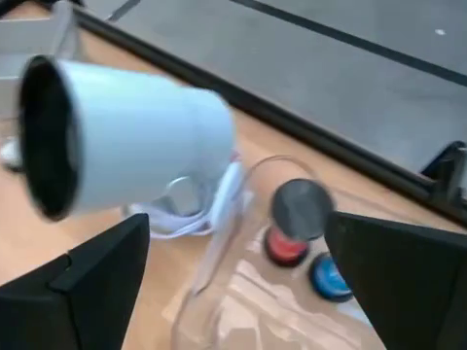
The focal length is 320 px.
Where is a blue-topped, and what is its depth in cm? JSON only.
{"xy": [329, 277], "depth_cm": 28.9}
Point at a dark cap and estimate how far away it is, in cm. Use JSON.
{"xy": [301, 205], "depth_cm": 22.9}
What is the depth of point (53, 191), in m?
0.25
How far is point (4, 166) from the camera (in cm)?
39.2
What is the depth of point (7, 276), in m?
0.33
